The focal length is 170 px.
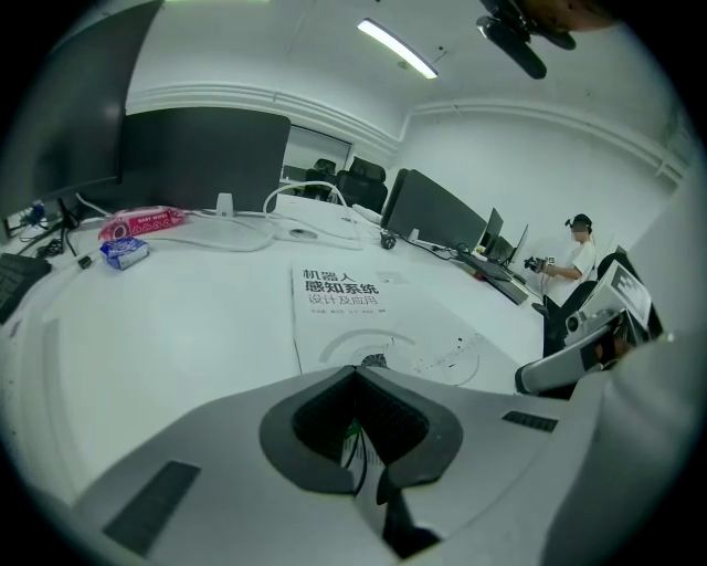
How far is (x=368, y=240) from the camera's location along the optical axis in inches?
18.65

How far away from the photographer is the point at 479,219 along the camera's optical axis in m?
0.796

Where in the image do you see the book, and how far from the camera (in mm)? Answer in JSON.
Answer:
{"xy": [344, 311], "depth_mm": 172}

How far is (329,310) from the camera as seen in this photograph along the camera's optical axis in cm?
16.8

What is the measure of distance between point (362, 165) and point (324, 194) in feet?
4.655

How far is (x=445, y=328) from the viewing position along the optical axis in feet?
0.651

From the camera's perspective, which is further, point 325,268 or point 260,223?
point 260,223

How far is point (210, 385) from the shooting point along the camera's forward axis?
7.9cm

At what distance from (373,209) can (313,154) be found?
2.592 metres

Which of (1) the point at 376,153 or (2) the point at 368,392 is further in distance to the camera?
(1) the point at 376,153

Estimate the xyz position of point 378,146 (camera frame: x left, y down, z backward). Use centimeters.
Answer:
(-53.9, -285.5, -284.2)

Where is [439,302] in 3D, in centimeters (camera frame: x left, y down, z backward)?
(-15.2, 3.1, -27.1)

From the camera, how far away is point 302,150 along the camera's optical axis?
106.39 inches

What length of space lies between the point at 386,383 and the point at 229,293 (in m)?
0.169

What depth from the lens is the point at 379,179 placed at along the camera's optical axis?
132.0cm

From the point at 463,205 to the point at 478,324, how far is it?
0.686m

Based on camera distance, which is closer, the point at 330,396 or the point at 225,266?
the point at 330,396

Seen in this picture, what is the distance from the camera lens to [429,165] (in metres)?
2.456
